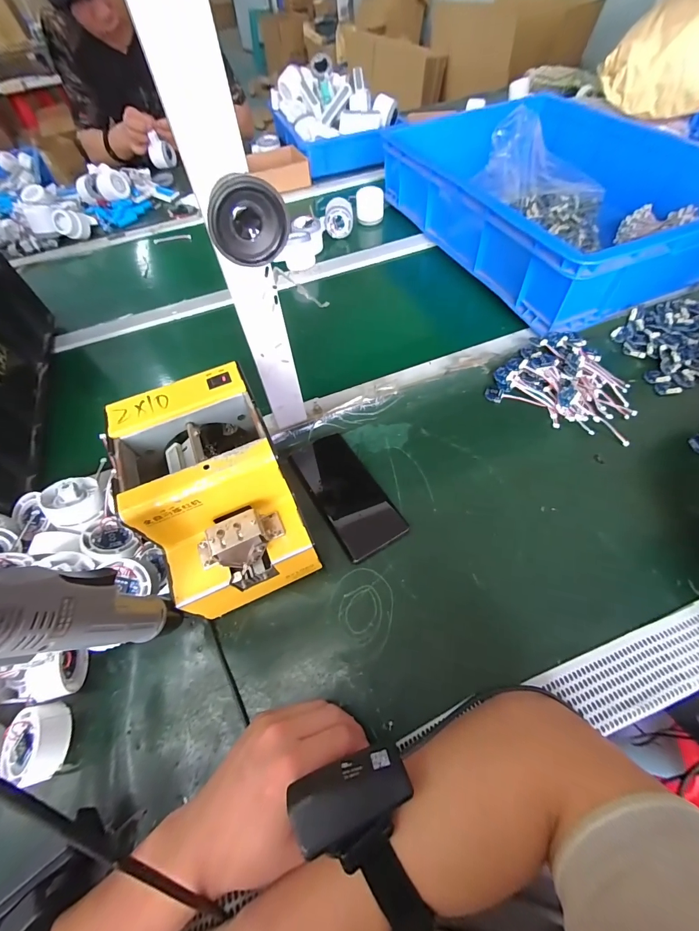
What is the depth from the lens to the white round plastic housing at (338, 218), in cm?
73.6
